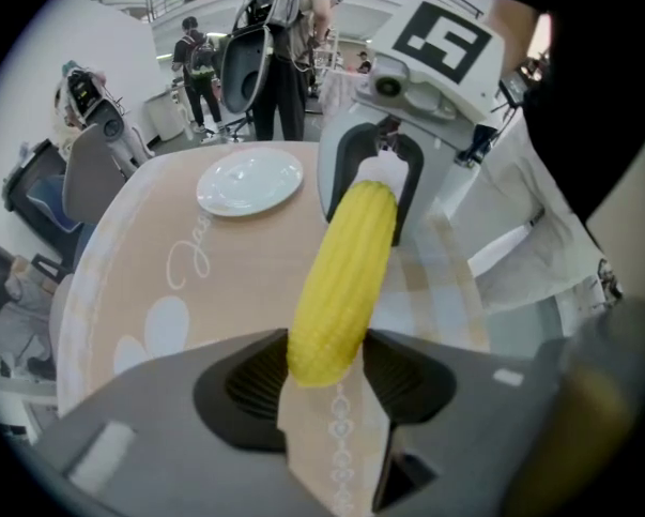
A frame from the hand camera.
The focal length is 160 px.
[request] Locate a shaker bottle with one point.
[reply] I can't tell, because I don't see any shaker bottle.
[request] Find the distance between the spot at (377, 332) and the camera. Report lengths in centimeters.
[reply] 10.6 cm from the camera.
